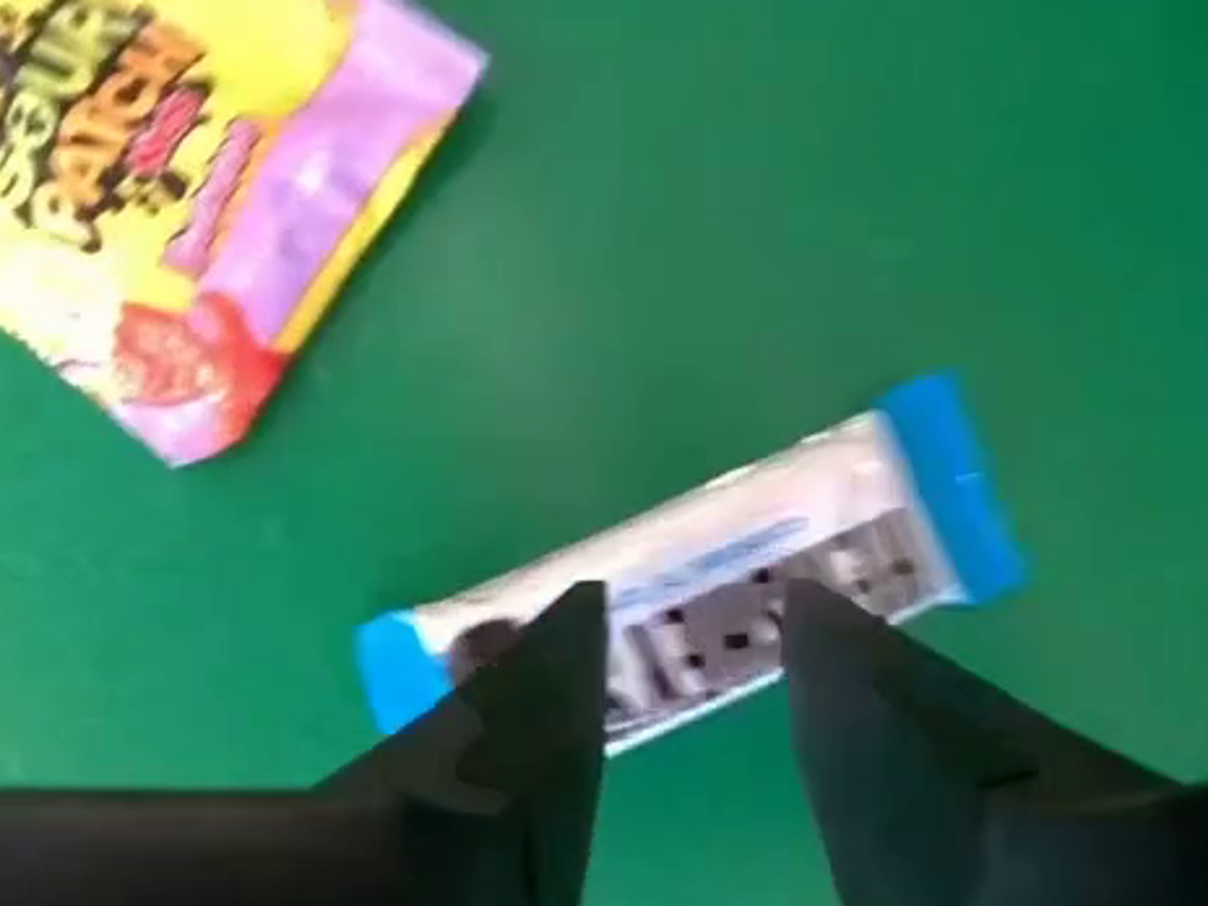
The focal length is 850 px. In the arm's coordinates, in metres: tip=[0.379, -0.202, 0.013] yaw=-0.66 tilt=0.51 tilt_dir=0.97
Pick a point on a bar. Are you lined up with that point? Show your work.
Bar: at (686, 597)
Going straight down, the gripper lands at: (702, 623)
Gap right in the image ≈ -0.002 m
Gap up in the image ≈ 0.005 m
Image right, in the arm's axes = (cos(yaw), sin(yaw)) = (cos(-0.66), sin(-0.66)) = (0.790, -0.613)
Image up, in the arm's axes = (-sin(yaw), cos(yaw)) = (0.613, 0.790)
Move = gap right × image right + gap up × image up = -0.002 × (0.790, -0.613) + 0.005 × (0.613, 0.790) = (0.001, 0.005) m
Goal = tip + move = (0.379, -0.202) + (0.001, 0.005) = (0.380, -0.197) m
Length of the move = √(0.001² + 0.005²) = 0.005 m
Lined up (within 0.02 m)? 0.005 < 0.02, so yes
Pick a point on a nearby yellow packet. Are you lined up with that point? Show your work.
Nearby yellow packet: at (154, 193)
Going straight down, the gripper lands at: (702, 623)
Gap right in the image ≈ -0.083 m
Gap up in the image ≈ 0.065 m
Image right, in the arm's axes = (cos(yaw), sin(yaw)) = (cos(-0.66), sin(-0.66)) = (0.790, -0.613)
Image up, in the arm's axes = (-sin(yaw), cos(yaw)) = (0.613, 0.790)
Move = gap right × image right + gap up × image up = -0.083 × (0.790, -0.613) + 0.065 × (0.613, 0.790) = (-0.026, 0.102) m
Goal = tip + move = (0.379, -0.202) + (-0.026, 0.102) = (0.353, -0.100) m
Length of the move = √((-0.026)² + 0.102²) = 0.105 m
Lined up (within 0.02 m)? 0.105 ≥ 0.02, so no
